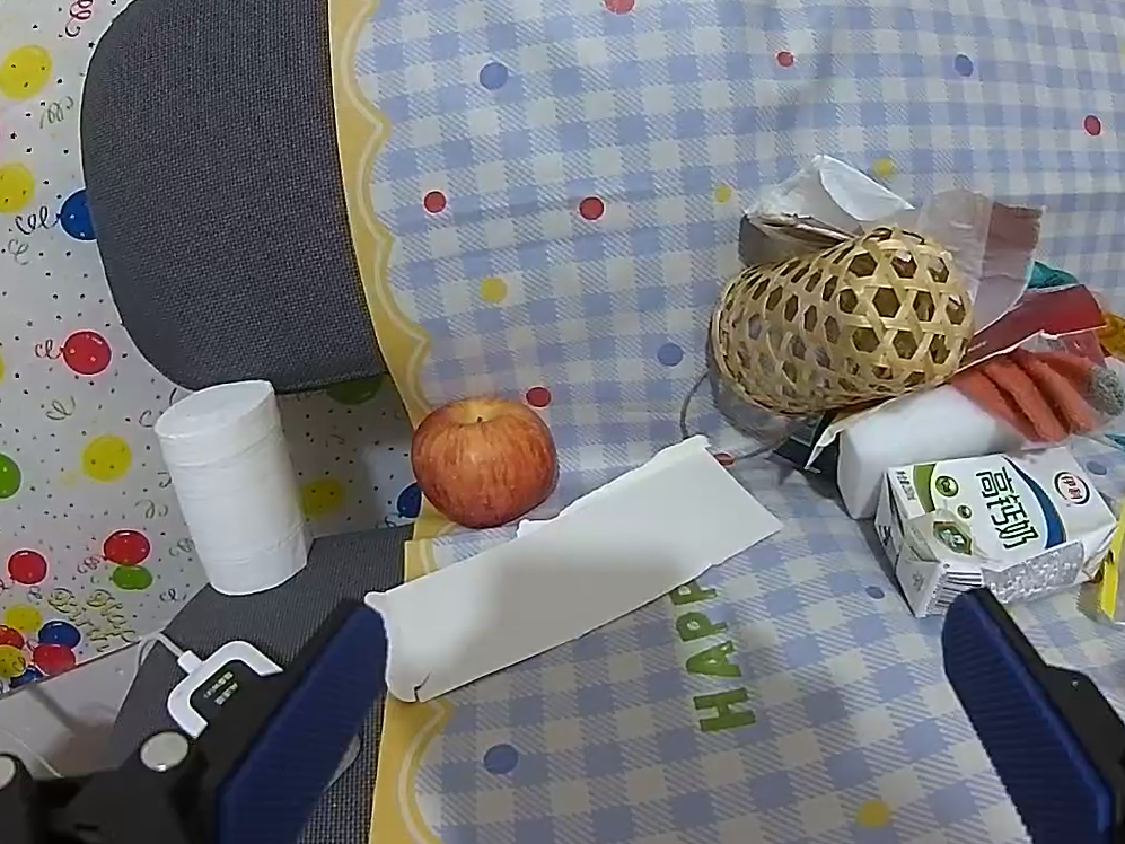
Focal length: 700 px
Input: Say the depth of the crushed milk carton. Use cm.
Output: 29.7
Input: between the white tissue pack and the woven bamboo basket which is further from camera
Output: white tissue pack
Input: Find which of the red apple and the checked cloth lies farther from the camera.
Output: red apple
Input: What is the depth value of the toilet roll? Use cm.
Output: 31.6
